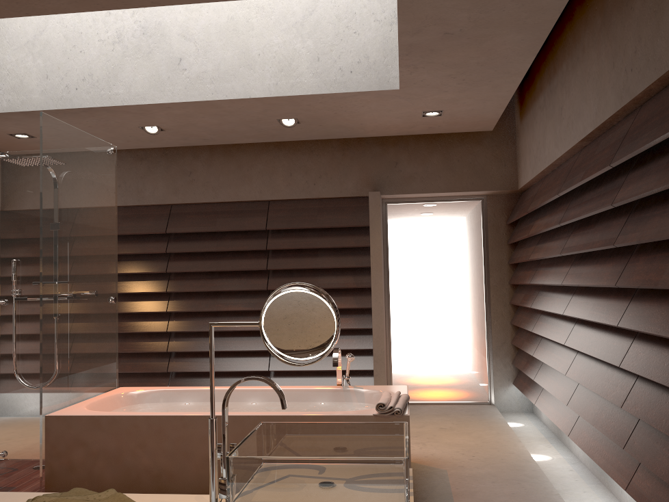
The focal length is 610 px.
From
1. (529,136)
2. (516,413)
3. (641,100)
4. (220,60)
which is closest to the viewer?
(641,100)

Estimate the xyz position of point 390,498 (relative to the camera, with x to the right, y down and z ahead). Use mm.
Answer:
(121, 535, 1312)

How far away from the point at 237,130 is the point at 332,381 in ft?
7.96

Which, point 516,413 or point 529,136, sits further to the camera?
point 516,413

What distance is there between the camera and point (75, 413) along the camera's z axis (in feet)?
11.1

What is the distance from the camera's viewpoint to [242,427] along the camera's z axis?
10.6 ft

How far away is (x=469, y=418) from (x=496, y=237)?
68.0 inches

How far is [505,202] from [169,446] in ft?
12.8

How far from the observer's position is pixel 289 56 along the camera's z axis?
4.24 m

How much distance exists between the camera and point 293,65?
423cm

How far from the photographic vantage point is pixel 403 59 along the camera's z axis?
3.59 meters

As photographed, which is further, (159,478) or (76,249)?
(76,249)

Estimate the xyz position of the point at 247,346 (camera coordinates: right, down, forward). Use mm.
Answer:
(-820, 897, 5708)

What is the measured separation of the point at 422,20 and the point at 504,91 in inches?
55.9

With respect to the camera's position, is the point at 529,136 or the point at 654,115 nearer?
the point at 654,115

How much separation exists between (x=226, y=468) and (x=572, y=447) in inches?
145

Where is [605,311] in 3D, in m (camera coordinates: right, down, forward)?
(1.38, 0.31, 3.09)

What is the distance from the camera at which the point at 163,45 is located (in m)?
4.35

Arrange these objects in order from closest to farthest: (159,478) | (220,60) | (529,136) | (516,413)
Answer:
(159,478), (220,60), (529,136), (516,413)

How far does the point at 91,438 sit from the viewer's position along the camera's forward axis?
332cm

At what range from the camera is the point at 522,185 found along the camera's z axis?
17.5 feet

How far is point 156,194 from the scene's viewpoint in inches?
234

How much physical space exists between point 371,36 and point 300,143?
1.78m
